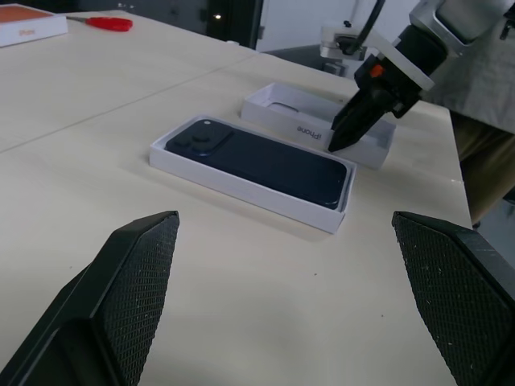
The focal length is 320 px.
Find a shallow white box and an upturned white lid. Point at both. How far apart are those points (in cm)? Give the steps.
Shallow white box: pixel (228, 181), depth ~ 25.8 cm
Upturned white lid: pixel (306, 128), depth ~ 37.1 cm
Difference in the image plane ~ 10.5 cm
Depth difference = 37.1 - 25.8 = 11.3 cm
Total distance = sqrt(difference in the image plane**2 + depth difference**2) = sqrt(10.5**2 + 11.3**2) = 15.4 cm
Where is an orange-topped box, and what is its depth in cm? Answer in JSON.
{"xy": [27, 22], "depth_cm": 46.7}
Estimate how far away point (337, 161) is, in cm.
30.8
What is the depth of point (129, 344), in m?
0.066
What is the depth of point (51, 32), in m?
0.518
